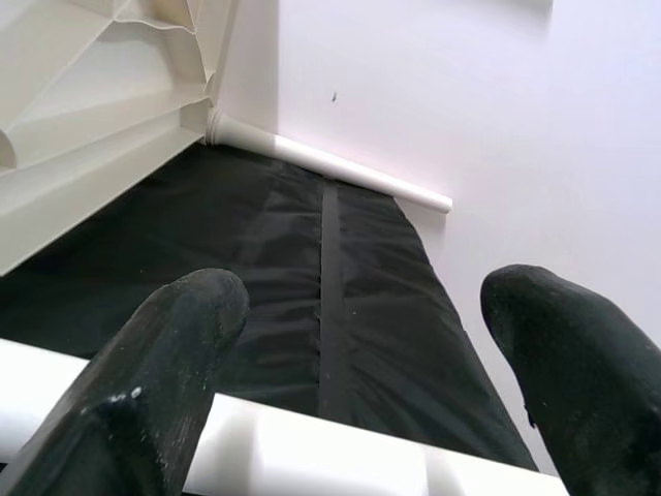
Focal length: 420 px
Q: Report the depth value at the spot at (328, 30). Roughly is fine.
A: 20 inches.
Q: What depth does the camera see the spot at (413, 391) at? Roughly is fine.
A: 9 inches.
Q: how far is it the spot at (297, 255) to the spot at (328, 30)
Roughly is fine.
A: 12 inches.
